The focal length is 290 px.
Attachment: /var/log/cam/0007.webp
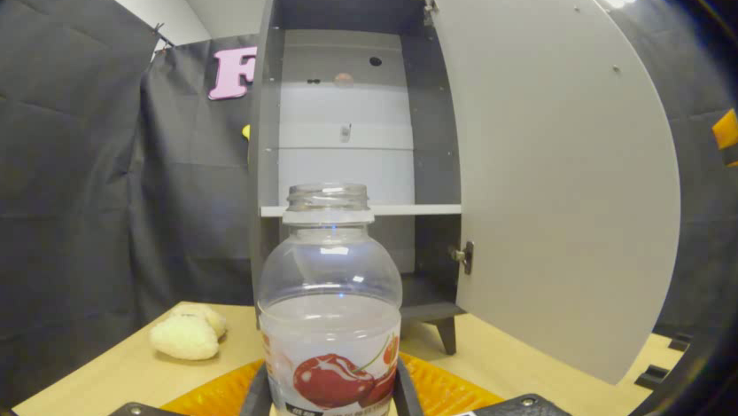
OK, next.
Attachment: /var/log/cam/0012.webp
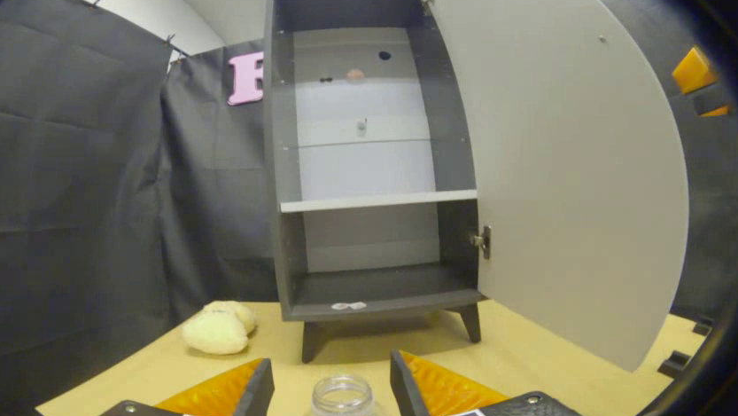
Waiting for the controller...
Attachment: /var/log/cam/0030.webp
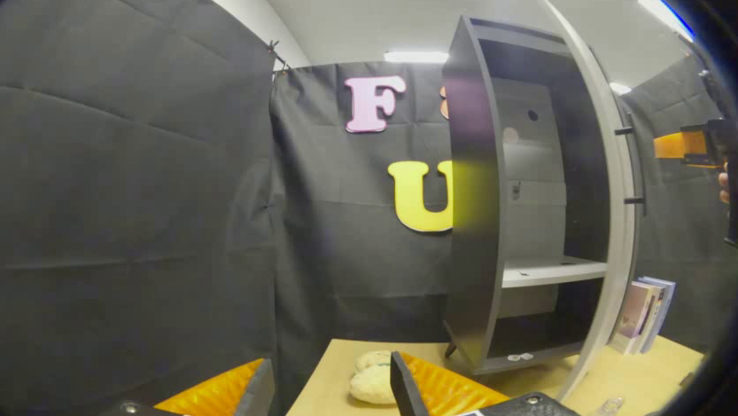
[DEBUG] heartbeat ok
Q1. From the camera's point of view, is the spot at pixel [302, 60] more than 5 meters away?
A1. nope

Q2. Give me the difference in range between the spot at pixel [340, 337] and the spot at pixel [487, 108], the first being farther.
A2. 0.491 meters

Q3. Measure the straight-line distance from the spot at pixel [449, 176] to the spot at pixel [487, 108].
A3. 0.613 meters

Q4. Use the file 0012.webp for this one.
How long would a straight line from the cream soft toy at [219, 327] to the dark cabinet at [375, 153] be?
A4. 0.580 meters

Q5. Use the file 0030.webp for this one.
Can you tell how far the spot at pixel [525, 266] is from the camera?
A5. 0.568 meters

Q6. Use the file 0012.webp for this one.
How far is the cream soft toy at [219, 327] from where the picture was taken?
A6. 0.444 meters

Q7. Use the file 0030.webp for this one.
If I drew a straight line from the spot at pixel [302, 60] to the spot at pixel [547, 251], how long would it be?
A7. 2.667 meters

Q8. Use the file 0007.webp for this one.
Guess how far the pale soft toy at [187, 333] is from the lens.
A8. 0.389 meters

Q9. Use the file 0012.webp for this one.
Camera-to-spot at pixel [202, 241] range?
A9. 0.906 meters

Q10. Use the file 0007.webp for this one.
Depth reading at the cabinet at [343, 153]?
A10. 0.692 meters

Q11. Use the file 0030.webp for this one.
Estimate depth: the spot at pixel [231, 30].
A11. 0.778 meters

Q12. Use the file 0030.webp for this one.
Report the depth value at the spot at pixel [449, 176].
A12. 1.067 meters

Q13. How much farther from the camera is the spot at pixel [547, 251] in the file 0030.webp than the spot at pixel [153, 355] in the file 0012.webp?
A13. 0.324 meters

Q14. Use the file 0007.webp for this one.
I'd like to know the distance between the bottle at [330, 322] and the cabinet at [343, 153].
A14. 0.631 meters

